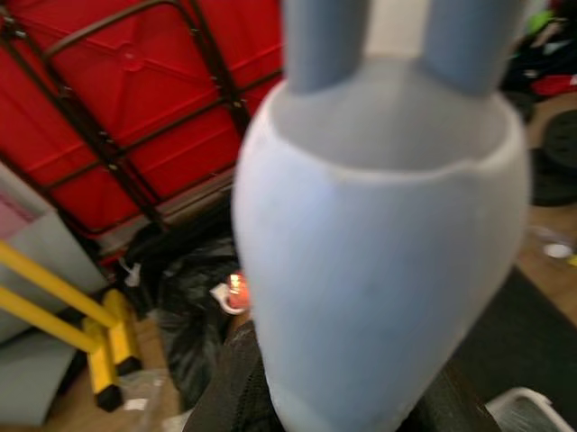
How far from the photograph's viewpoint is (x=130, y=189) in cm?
102.3

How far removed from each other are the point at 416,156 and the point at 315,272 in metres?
0.02

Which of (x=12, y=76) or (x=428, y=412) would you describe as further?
(x=12, y=76)

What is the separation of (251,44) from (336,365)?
1031 millimetres

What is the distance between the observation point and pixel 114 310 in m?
1.09

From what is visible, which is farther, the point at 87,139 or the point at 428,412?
the point at 87,139

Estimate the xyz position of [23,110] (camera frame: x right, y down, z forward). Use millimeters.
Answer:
(-635, -246, 866)

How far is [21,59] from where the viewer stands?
77.4 centimetres

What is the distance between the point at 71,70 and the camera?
84.9 cm

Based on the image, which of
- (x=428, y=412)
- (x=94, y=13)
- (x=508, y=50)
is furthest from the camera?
(x=94, y=13)

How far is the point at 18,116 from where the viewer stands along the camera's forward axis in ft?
2.85

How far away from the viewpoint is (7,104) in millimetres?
849

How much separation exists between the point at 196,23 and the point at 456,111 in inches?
38.21

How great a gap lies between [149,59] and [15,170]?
45.0 cm

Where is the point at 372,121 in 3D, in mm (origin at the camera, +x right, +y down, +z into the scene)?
(9, -10, 41)

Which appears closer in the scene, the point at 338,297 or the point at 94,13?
the point at 338,297

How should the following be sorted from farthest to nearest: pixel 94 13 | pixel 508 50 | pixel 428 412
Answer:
1. pixel 94 13
2. pixel 428 412
3. pixel 508 50

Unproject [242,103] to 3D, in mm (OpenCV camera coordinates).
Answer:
(-129, -299, 990)

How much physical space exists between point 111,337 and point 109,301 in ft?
0.39

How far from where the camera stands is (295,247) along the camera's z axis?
0.05 metres

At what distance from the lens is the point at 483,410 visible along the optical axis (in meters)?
0.07

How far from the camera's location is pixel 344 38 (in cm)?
3.9

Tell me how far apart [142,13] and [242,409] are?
0.97m
